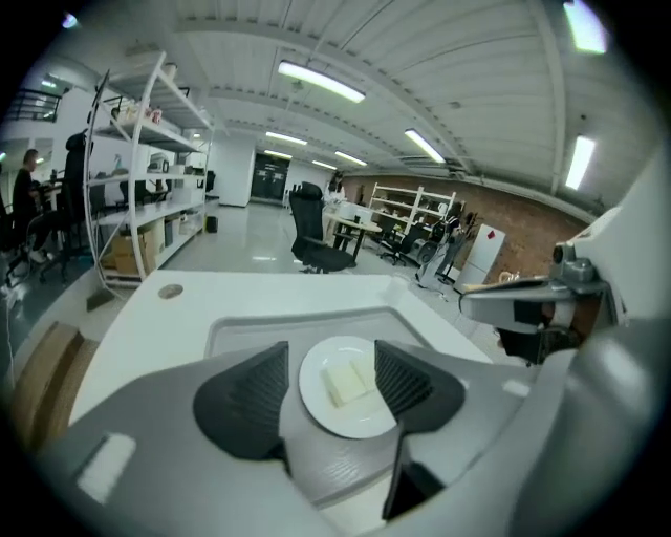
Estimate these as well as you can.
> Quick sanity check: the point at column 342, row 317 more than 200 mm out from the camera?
yep
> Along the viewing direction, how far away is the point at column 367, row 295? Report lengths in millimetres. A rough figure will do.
413 mm
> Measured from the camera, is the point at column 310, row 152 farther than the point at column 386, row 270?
yep
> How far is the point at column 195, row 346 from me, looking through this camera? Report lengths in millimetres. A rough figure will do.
168 mm
